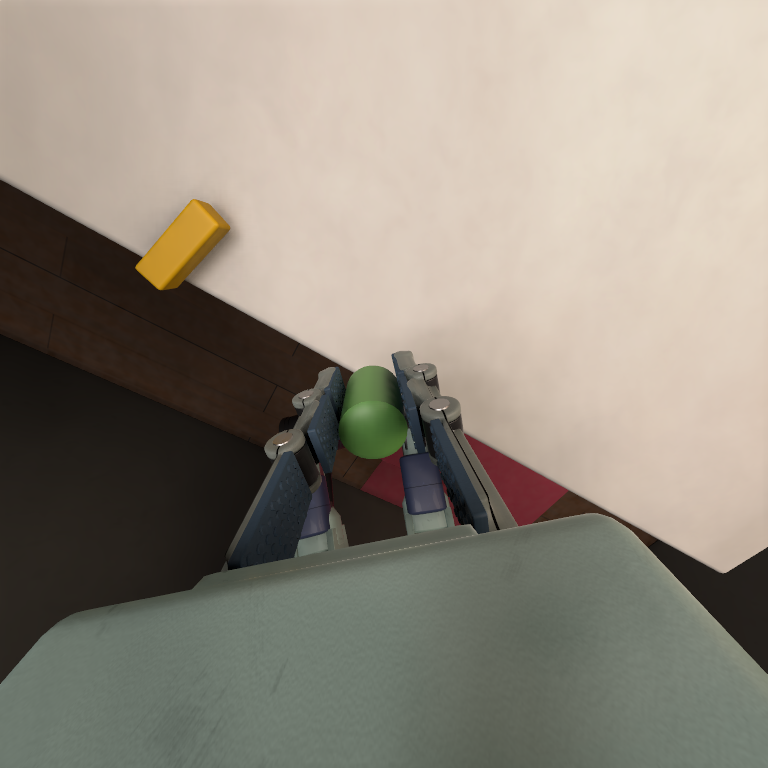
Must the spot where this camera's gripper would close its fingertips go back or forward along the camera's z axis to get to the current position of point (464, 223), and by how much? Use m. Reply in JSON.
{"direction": "forward", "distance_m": 0.085}

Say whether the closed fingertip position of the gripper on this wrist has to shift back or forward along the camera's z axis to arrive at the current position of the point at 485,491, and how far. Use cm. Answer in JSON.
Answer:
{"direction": "back", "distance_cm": 9.8}

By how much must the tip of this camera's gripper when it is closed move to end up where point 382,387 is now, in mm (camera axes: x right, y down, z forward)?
(8, -2, -13)

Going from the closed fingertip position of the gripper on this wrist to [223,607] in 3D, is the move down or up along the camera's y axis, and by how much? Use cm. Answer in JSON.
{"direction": "down", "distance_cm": 2.9}

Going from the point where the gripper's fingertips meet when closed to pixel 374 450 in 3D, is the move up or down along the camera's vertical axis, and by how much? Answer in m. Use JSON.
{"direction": "down", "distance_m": 0.031}

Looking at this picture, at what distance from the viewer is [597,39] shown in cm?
21.0

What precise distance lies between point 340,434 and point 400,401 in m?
0.037

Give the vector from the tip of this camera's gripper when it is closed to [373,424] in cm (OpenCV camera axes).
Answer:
(0.4, 1.6, -2.8)

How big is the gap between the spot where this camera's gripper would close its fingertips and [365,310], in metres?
0.136

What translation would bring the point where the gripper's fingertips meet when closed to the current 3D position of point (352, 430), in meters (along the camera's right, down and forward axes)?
(-0.007, 0.020, -0.027)

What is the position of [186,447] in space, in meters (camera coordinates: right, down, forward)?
(-0.713, 0.229, 1.028)

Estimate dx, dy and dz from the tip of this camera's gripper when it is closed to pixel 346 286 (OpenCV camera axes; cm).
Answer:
(-2.7, -9.7, 10.2)

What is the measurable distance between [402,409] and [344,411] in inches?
1.21

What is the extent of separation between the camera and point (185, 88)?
211 millimetres

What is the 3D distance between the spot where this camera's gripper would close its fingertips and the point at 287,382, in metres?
1.017

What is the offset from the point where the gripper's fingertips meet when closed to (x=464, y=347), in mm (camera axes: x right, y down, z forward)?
(94, -42, 132)

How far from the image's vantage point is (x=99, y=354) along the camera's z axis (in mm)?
1041

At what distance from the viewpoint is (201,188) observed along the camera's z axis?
0.774ft

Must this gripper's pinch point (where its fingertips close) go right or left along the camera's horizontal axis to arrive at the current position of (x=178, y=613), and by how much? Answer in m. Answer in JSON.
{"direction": "left", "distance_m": 0.022}

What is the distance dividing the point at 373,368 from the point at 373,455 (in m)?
0.057
